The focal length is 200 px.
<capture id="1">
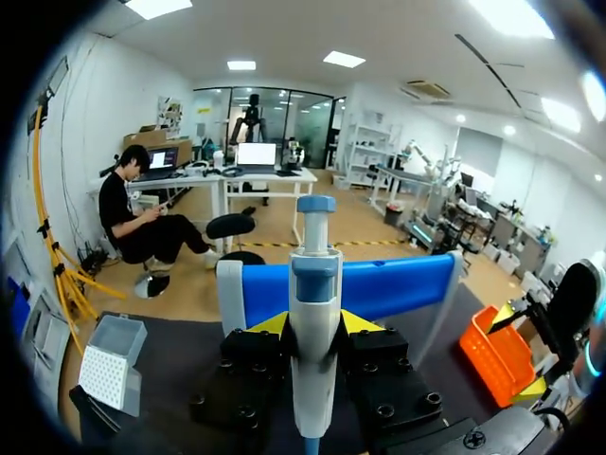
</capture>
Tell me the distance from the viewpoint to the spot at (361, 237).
around 2.44 m

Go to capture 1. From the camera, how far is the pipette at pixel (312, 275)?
around 0.08 m

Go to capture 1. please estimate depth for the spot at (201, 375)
around 0.26 m

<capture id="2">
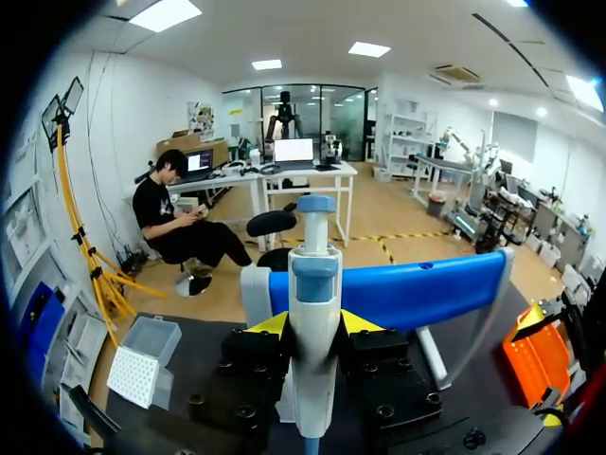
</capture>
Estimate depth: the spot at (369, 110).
around 4.61 m

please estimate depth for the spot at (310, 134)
around 4.99 m

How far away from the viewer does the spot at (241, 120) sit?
around 4.58 m

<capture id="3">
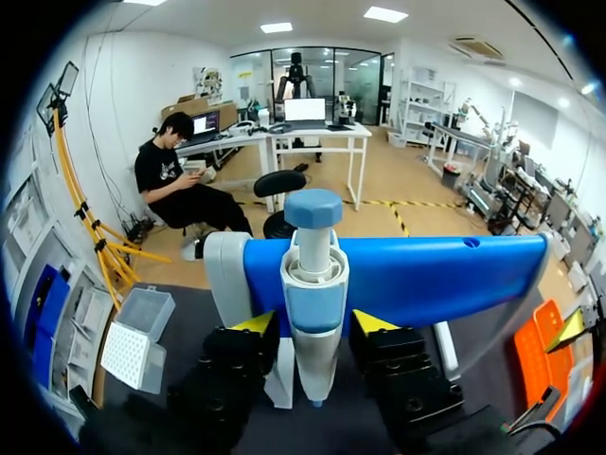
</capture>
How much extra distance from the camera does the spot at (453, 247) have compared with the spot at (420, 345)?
around 0.03 m

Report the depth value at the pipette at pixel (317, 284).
around 0.07 m

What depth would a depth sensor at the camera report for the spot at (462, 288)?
around 0.10 m

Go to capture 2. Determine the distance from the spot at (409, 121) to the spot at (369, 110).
around 1.49 m

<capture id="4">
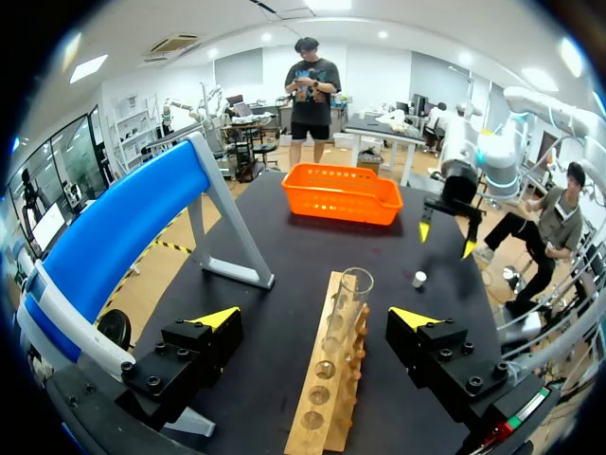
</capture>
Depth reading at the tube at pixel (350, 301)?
around 0.13 m

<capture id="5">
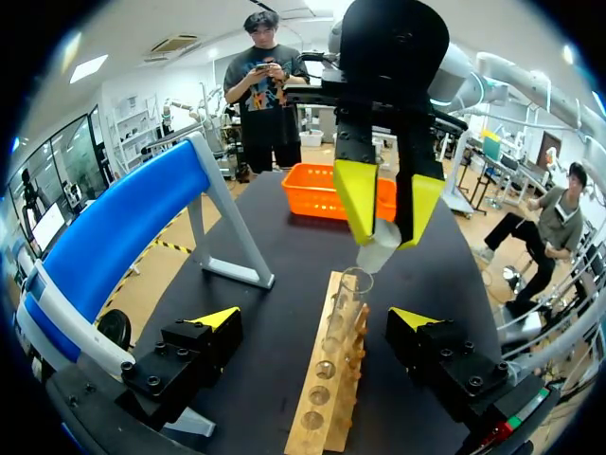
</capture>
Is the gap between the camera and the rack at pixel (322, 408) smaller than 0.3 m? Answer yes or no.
yes

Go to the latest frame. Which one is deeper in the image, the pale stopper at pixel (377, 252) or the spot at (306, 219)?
the spot at (306, 219)

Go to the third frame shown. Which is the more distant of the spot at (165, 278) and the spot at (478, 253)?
the spot at (165, 278)

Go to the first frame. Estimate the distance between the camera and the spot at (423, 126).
around 4.16 m

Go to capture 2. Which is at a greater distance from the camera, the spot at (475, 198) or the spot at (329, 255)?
the spot at (475, 198)

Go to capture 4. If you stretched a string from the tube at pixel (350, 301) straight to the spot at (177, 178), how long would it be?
around 0.21 m

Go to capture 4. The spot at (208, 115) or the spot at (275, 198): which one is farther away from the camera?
the spot at (208, 115)

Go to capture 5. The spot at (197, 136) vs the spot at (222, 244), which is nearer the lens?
the spot at (197, 136)

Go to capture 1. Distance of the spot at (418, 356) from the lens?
around 0.27 m

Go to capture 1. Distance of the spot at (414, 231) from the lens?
around 2.54 m

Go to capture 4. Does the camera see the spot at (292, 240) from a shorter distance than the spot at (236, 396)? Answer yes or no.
no

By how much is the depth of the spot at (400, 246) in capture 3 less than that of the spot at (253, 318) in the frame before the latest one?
0.21 m

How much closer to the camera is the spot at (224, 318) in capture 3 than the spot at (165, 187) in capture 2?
0.98 m

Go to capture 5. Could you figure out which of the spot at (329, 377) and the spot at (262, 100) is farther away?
the spot at (262, 100)

